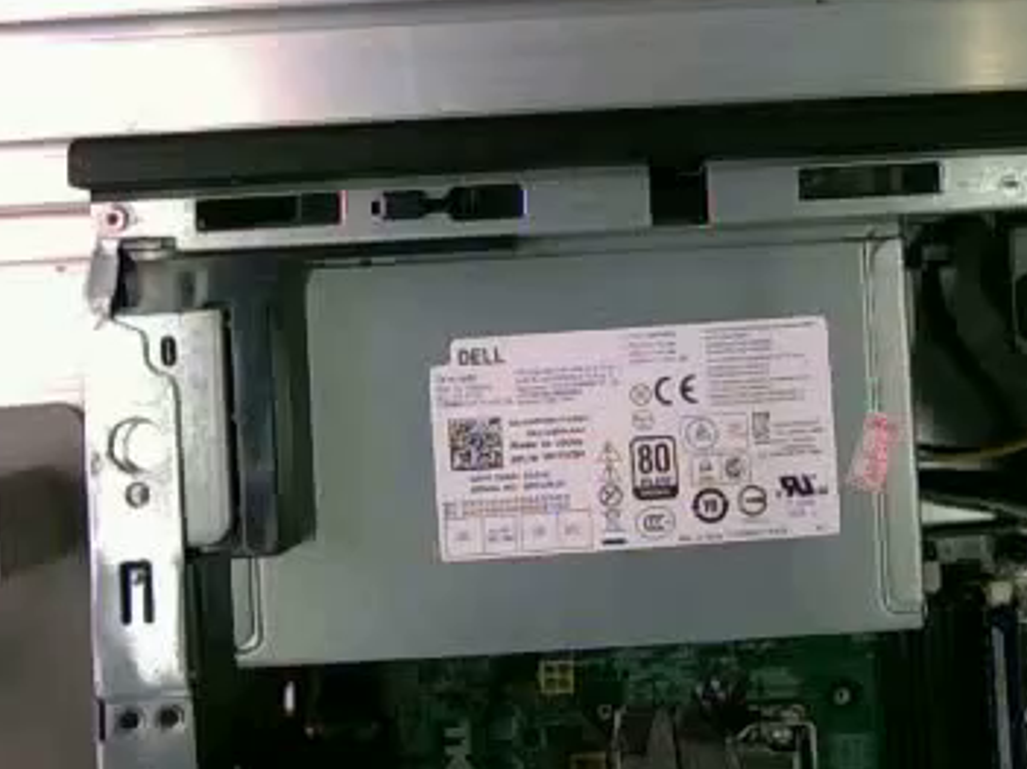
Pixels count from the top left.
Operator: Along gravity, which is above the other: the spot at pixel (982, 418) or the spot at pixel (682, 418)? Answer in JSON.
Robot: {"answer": "spot at pixel (682, 418)"}
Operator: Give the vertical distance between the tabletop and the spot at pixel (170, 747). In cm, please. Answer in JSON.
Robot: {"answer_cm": 16.7}
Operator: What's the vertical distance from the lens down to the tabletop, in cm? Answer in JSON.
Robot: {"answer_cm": 37.9}
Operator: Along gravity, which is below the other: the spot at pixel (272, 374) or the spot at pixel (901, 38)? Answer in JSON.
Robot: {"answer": "spot at pixel (901, 38)"}
